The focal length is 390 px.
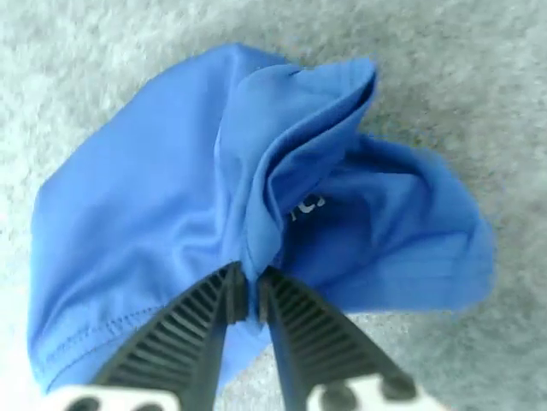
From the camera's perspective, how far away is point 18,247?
0.249m

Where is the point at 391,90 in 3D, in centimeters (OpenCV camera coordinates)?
(6.2, -6.0, 20.0)

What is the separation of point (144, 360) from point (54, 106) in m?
0.197

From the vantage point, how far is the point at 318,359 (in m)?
0.089

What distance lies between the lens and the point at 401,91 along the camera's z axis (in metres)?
0.199

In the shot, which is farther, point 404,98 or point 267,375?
point 267,375

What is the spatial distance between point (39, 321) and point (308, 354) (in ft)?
0.539

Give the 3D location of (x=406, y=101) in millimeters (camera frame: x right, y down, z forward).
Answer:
(69, -54, 200)

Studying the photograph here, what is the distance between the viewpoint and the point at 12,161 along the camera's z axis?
239 mm

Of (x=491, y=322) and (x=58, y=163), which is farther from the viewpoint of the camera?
(x=58, y=163)

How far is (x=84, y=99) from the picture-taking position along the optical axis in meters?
0.225

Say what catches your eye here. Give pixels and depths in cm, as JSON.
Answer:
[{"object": "blue shirt", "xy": [171, 197], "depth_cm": 18.6}]

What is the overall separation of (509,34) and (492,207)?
0.280 feet

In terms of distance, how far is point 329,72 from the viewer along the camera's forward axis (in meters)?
0.157

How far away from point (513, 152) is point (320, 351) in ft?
0.541

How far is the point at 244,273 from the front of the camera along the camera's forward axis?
130 mm

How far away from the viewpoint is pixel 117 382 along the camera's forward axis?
8.0 centimetres

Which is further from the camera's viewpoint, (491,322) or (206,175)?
(491,322)
